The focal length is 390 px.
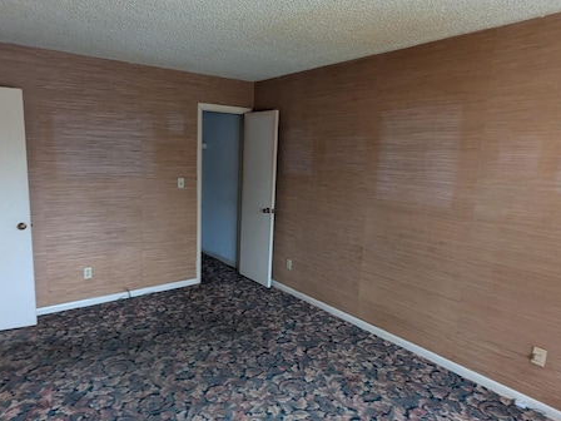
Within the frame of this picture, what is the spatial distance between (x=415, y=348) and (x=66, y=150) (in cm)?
357

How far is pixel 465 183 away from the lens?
286 centimetres

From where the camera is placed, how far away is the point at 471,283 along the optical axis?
286 centimetres

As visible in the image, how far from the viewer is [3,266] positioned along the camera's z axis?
3161 mm

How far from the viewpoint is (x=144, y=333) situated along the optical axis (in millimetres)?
3302

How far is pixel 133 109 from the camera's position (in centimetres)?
389

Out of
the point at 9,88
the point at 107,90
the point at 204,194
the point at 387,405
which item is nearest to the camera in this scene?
the point at 387,405

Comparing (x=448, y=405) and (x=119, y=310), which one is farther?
(x=119, y=310)

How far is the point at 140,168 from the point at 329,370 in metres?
2.72

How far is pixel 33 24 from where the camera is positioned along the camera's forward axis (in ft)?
8.82

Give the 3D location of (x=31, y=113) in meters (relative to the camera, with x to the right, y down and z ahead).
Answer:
(-2.21, -0.86, 3.31)

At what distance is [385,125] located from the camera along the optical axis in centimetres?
338

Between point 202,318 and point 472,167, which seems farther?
point 202,318

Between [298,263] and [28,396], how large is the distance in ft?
8.99

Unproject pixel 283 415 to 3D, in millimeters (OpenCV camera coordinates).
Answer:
(15, 1272, 2365)

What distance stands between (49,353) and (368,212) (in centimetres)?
290

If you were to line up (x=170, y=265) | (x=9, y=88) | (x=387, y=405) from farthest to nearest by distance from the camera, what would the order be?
(x=170, y=265), (x=9, y=88), (x=387, y=405)

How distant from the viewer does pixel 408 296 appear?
3.26 metres

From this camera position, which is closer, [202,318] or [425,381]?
[425,381]

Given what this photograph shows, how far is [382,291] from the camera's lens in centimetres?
347

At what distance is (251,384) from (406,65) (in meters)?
2.72

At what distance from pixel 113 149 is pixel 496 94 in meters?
3.31

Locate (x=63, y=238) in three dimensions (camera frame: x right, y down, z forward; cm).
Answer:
(-211, 28, 361)
